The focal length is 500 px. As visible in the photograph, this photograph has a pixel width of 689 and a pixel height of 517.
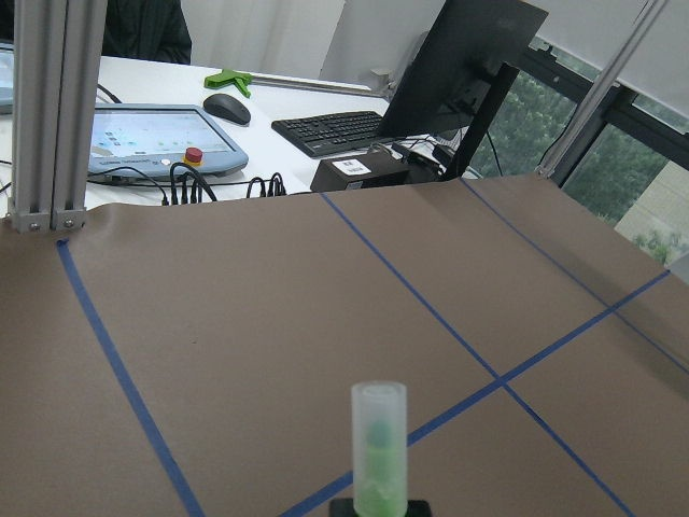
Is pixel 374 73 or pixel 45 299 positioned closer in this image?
pixel 45 299

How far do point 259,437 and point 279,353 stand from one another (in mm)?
101

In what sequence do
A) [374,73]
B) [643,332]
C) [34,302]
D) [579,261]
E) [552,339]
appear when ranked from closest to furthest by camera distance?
1. [34,302]
2. [552,339]
3. [643,332]
4. [579,261]
5. [374,73]

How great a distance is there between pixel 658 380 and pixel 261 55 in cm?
229.5

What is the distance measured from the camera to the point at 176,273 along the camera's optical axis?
0.551m

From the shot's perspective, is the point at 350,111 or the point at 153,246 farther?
the point at 350,111

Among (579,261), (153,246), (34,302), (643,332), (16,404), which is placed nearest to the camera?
(16,404)

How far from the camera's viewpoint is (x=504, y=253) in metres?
0.900

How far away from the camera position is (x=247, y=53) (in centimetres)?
247.4

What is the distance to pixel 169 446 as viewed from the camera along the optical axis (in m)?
0.401

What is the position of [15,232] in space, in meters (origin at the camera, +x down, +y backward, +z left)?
(-0.029, -0.504, 0.333)

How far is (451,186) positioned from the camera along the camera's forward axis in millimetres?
1044

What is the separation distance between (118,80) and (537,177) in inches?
41.16

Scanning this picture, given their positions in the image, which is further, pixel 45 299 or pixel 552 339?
pixel 552 339

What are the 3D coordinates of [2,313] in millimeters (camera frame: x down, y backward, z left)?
(46, -433, 297)

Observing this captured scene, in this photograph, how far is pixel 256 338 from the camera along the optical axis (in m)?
0.523

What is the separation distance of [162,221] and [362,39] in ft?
6.612

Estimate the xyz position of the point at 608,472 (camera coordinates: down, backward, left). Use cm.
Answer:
(24.3, -57.0, -30.3)

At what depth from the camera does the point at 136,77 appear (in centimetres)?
111.4

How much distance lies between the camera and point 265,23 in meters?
2.409

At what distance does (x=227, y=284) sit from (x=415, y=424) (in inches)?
10.06

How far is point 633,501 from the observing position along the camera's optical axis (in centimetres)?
54.9

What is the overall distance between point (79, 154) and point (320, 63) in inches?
79.13
